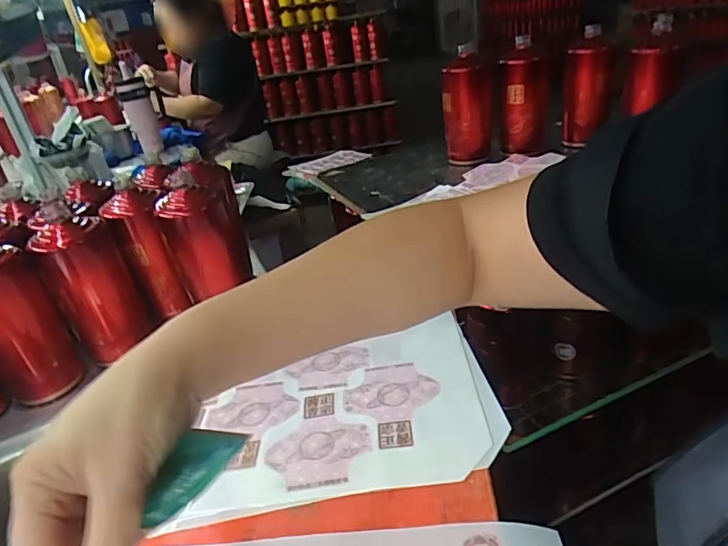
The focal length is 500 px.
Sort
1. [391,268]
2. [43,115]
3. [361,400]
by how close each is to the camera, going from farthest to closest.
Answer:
[43,115], [361,400], [391,268]

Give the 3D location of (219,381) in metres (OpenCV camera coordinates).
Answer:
(-0.083, 0.063, 0.289)

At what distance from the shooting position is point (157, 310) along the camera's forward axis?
64.0 cm

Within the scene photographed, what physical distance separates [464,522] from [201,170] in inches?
19.46

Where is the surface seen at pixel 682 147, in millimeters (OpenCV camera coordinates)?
(141, -55, 225)

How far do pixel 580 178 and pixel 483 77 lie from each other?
628 mm

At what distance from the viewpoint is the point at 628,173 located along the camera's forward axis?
241 millimetres

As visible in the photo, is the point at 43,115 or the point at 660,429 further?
the point at 43,115

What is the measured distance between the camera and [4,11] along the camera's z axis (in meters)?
2.103

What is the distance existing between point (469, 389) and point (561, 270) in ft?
0.638

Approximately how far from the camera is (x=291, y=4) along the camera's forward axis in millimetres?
2308

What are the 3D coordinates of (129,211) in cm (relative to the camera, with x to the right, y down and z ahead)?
(-27.2, -7.1, 58.4)

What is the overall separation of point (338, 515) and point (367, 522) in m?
0.023

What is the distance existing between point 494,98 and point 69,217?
0.691 meters

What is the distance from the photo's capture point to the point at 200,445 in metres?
0.267

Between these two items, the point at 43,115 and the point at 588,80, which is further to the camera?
the point at 43,115

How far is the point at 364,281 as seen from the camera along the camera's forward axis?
12.56 inches

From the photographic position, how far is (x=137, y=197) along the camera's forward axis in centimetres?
59.4

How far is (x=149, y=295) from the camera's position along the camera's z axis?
2.056 ft

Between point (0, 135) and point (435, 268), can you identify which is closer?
point (435, 268)

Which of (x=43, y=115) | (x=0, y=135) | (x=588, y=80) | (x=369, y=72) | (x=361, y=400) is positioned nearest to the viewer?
(x=361, y=400)

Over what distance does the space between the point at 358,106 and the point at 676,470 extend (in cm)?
260.2

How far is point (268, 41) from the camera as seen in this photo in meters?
2.190
